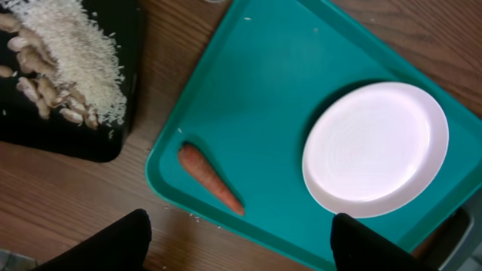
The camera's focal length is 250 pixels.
**Question:** Does dragging the plate at <377, 145> rightward take it away from the middle of the image?
**Answer:** Yes.

**Question:** Ignoring the half of the frame that the plate at <377, 145> is missing from, which half remains to look at, right or left?
**Answer:** Right.

